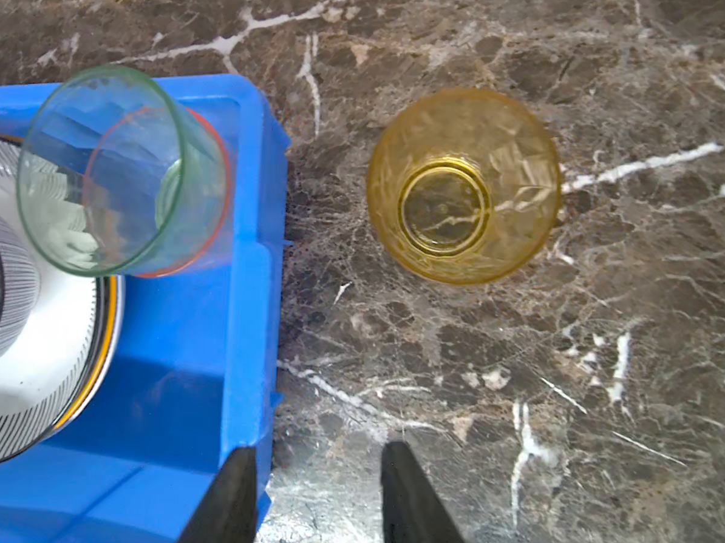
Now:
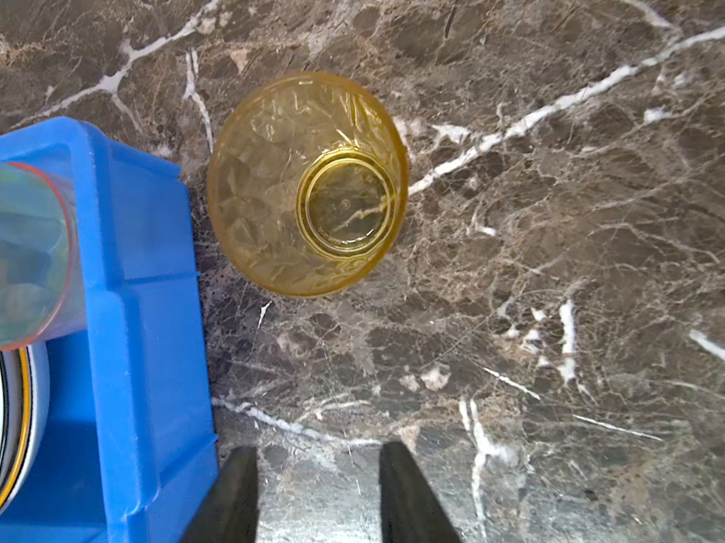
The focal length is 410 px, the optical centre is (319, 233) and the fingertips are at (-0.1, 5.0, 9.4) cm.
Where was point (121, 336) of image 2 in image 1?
[264, 287]
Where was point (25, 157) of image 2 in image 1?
[190, 103]
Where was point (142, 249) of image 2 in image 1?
[268, 211]
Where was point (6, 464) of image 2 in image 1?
[79, 385]
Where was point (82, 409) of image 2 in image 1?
[145, 348]
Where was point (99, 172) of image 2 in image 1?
[263, 133]
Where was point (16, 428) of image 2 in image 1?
[94, 353]
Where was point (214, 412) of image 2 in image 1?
[278, 374]
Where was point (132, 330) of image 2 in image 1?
[271, 283]
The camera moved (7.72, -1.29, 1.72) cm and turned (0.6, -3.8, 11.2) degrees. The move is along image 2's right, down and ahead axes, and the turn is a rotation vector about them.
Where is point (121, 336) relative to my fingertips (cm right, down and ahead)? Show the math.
Match in image 1: (264, 287)
Lens distortion: small
Without the rotation = (264, 287) rotated by (-0.6, 3.8, -11.2) degrees = (303, 298)
Shift in x = 303 - 121 = 182 px
Pixels from centre = 303 - 319 = -16 px
Depth = (focal length * move right - pixels from centre * move ahead) / shift = (410 * 7.72 - (-16) * 1.72) / 182 = (3165.2 - (-27.52)) / 182 = 3192.72 / 182 = 17.5 cm
Right of the camera ≈ -8.5 cm
Down from the camera ≈ 4.2 cm
From the fingertips = (right, down, depth) - fingertips = (-8.5, 4.2, 17.5) - (-0.1, 5.0, 9.4) = (-8.4, -0.8, 8.1) cm
Between the fingers? no
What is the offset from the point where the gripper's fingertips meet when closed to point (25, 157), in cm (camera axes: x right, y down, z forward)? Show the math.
Match in image 1: (190, 103)
Lens distortion: small
Without the rotation = (190, 103) rotated by (-0.6, 3.8, -11.2) degrees = (198, 134)
Shift in x = 198 - 25 = 173 px
Pixels from centre = 198 - 319 = -121 px
Depth = (focal length * move right - pixels from centre * move ahead) / shift = (410 * 7.72 - (-121) * 1.72) / 173 = (3165.2 - (-208.12)) / 173 = 3373.32 / 173 = 19.5 cm
Right of the camera ≈ -14.0 cm
Down from the camera ≈ -3.4 cm
From the fingertips = (right, down, depth) - fingertips = (-14.0, -3.4, 19.5) - (-0.1, 5.0, 9.4) = (-13.9, -8.4, 10.1) cm
Between the fingers? no
